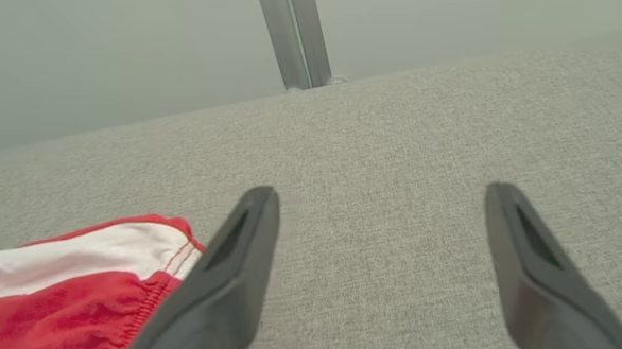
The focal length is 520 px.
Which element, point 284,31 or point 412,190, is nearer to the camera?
point 412,190

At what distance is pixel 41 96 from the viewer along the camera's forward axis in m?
0.794

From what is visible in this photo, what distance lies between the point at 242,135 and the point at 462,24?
460 millimetres

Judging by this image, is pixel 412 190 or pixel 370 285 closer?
pixel 370 285

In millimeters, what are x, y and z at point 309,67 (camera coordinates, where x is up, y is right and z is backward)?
(160, -1, -777)

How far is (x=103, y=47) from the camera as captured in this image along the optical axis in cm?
75.2

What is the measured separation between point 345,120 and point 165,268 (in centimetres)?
21.3

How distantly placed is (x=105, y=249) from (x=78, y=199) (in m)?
0.166

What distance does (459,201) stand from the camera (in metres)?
0.286

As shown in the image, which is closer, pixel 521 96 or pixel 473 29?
pixel 521 96

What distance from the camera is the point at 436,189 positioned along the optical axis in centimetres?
29.8

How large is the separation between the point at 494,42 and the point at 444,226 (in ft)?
1.836

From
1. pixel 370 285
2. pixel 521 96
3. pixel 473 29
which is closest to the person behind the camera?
pixel 370 285

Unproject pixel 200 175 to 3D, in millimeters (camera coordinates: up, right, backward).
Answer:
(-1, -75, -367)

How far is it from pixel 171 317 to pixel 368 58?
72.3 centimetres

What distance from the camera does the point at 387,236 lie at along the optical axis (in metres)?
0.275

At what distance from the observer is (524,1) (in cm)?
70.9

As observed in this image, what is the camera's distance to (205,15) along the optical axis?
72.5cm

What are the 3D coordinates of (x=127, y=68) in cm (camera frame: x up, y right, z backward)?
(15.2, -26.0, -76.9)

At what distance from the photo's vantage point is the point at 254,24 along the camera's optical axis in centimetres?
73.1

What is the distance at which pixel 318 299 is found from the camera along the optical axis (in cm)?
25.2

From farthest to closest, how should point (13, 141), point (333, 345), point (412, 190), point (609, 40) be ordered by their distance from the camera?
point (13, 141), point (609, 40), point (412, 190), point (333, 345)

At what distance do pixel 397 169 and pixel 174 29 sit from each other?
1.702 feet
